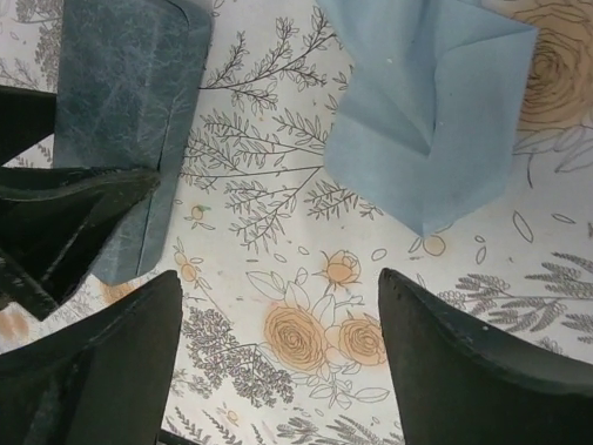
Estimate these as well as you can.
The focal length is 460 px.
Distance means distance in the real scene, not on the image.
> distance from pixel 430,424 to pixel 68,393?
About 2.5 inches.
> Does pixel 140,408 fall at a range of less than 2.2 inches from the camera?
No.
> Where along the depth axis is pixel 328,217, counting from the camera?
About 8.6 inches.
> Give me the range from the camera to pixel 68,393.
About 2.4 inches.
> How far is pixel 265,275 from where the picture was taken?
About 9.8 inches.
